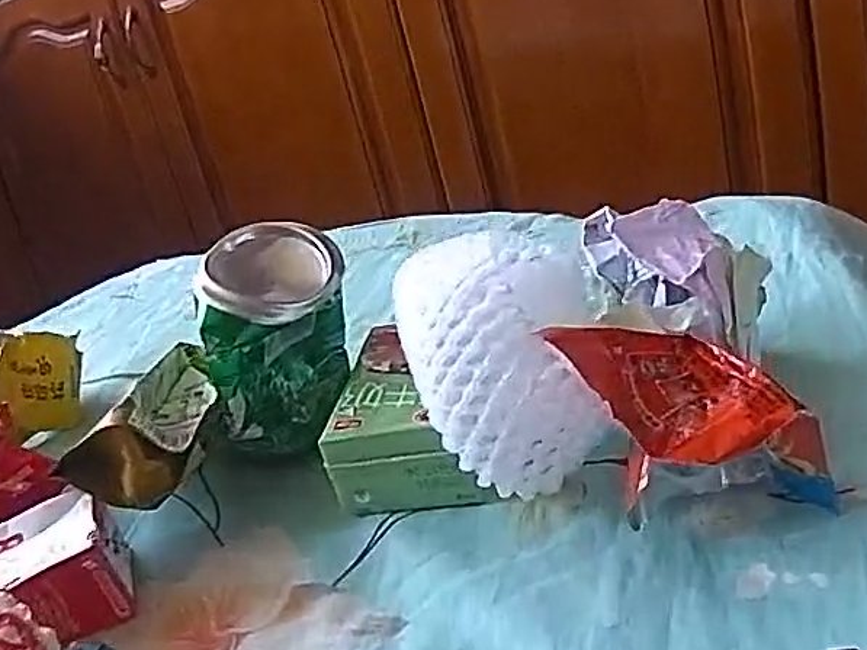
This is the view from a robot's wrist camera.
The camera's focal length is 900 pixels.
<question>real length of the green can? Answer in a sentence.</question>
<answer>I make the green can about 3.4 in.</answer>
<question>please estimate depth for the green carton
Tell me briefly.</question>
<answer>Estimated at 11.3 in.</answer>
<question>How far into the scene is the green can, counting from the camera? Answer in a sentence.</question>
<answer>The camera is 12.1 in from the green can.</answer>
